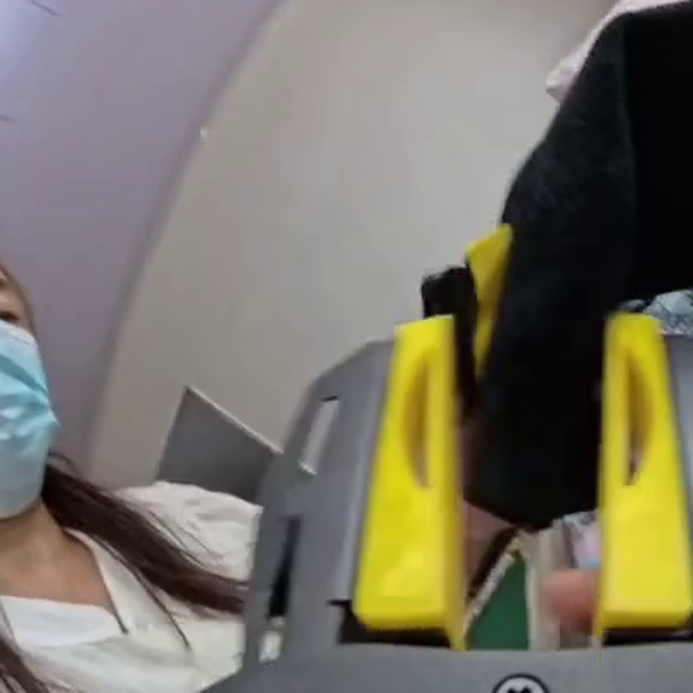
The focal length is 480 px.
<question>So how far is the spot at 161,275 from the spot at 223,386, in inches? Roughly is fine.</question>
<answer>Close to 33 in.</answer>
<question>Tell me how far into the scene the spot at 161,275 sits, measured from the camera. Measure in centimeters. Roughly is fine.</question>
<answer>The spot at 161,275 sits about 327 cm away.</answer>
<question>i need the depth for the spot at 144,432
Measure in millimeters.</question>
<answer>I'd say 3596 mm.</answer>
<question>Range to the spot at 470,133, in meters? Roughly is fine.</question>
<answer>Maybe 2.29 m.</answer>
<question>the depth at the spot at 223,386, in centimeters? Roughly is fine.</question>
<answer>It's roughly 325 cm from the lens.</answer>
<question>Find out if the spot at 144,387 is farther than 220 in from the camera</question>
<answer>no</answer>
